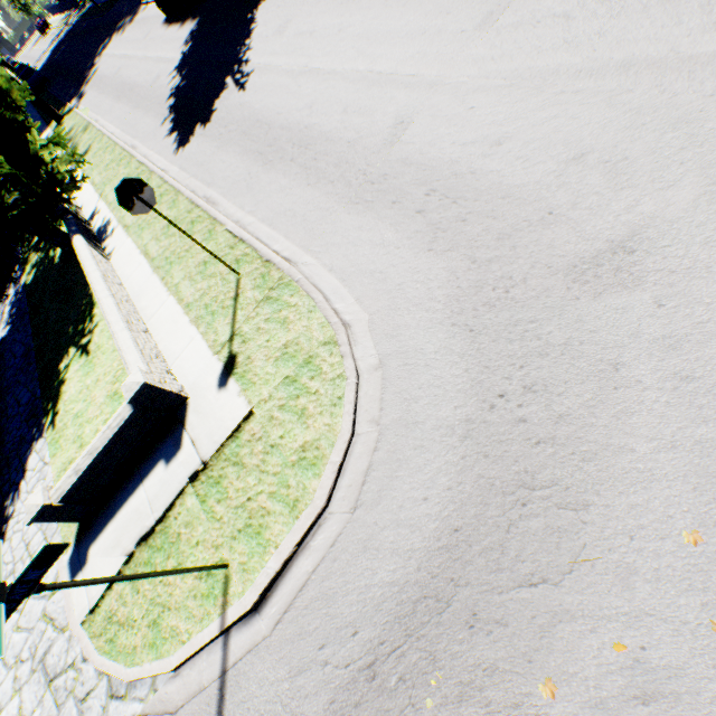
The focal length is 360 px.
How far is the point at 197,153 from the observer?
1059 cm

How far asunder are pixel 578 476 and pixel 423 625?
206 centimetres

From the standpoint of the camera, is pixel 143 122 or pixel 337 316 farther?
pixel 143 122

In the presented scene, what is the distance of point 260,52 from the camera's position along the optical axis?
11.3 metres

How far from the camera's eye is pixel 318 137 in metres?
7.74

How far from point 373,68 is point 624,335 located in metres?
7.68

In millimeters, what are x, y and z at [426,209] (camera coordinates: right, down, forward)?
(1047, -2255, 5445)

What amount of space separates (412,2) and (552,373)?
920 centimetres

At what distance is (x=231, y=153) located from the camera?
9.50 metres

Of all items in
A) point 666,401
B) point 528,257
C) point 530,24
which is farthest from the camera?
point 530,24

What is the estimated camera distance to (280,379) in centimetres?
543

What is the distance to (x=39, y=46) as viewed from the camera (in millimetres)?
61031

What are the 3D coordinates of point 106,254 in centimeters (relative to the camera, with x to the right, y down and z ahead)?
(-747, -308, 1065)

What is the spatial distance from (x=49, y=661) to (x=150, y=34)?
28.5 metres

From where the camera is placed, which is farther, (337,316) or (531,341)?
(337,316)

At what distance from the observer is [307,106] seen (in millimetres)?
8484

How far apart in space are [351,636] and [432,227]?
5180mm

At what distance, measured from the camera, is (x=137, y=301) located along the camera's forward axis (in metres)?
8.62

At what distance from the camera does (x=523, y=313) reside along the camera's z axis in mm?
4137

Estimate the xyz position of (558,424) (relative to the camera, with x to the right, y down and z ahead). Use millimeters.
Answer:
(1991, 660, 3549)

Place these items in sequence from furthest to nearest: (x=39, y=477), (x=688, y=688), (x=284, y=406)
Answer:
(x=39, y=477) → (x=284, y=406) → (x=688, y=688)

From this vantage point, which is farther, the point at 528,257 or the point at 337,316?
the point at 337,316

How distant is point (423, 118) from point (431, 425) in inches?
216
